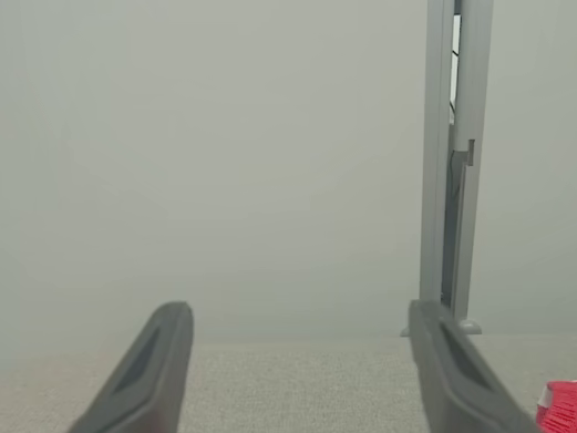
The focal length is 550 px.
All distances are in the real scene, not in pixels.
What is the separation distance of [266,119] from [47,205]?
1.067 feet

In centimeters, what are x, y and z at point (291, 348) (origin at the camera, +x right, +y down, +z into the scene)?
(0.4, 11.7, 48.1)

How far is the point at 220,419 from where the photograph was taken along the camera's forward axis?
1.247 feet

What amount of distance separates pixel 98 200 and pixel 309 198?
0.287m

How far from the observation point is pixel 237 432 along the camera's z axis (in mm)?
362

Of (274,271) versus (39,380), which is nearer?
(39,380)

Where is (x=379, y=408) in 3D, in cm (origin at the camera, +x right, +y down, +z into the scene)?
(6.4, 13.5, 37.6)

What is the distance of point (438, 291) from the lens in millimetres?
774

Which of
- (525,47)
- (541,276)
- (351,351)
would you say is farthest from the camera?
(541,276)

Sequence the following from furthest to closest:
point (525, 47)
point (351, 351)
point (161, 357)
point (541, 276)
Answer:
point (541, 276) → point (525, 47) → point (351, 351) → point (161, 357)

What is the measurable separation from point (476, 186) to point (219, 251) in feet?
1.181

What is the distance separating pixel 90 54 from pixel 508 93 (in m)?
0.525

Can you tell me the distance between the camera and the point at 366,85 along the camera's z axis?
688 mm

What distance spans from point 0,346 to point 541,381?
77.0 centimetres

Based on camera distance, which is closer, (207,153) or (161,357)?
(161,357)

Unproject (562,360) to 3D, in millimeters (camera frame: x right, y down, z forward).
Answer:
(219, 116, 424)

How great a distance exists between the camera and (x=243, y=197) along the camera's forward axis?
74.1 centimetres

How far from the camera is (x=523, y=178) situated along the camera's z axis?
0.715m

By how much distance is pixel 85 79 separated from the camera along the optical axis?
707mm

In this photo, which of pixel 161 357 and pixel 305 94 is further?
pixel 305 94

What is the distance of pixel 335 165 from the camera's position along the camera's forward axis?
28.39 inches

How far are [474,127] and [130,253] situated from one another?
1.625 ft

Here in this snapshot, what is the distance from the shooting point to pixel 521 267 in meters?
0.752
